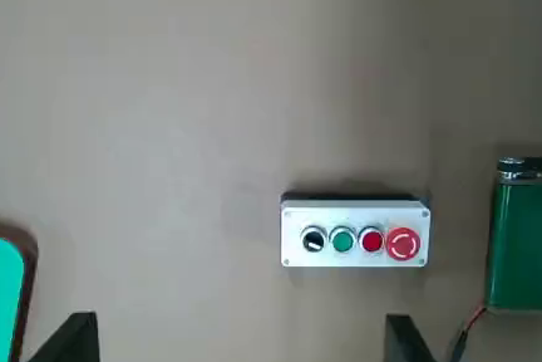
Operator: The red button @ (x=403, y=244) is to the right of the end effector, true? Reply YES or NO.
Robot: YES.
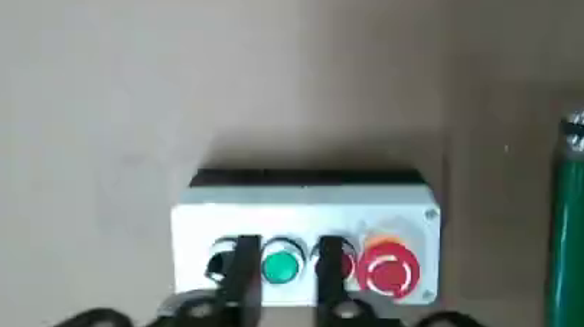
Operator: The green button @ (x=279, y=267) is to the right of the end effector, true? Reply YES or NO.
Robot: NO.
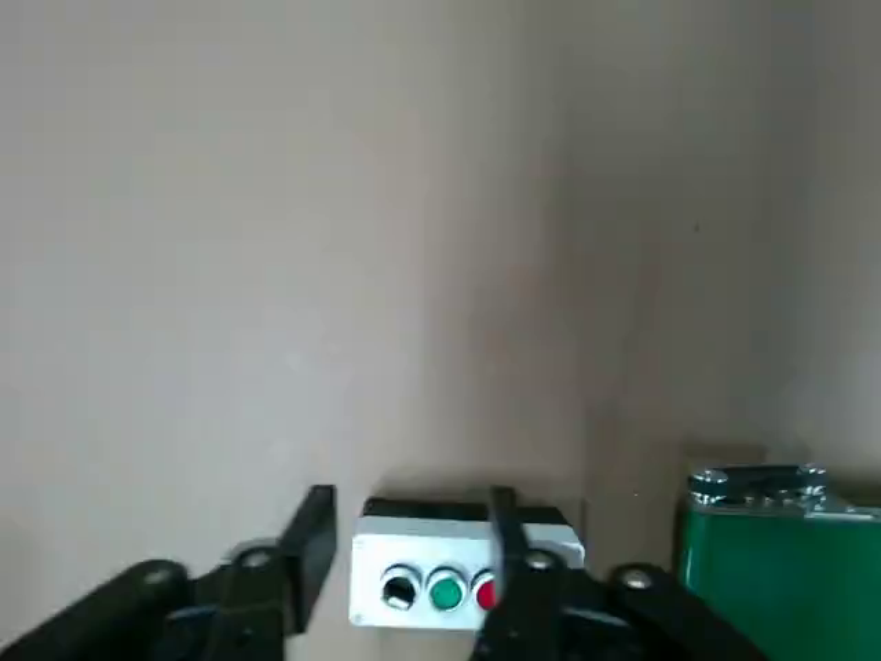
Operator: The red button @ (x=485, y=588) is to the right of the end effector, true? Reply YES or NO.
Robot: YES.
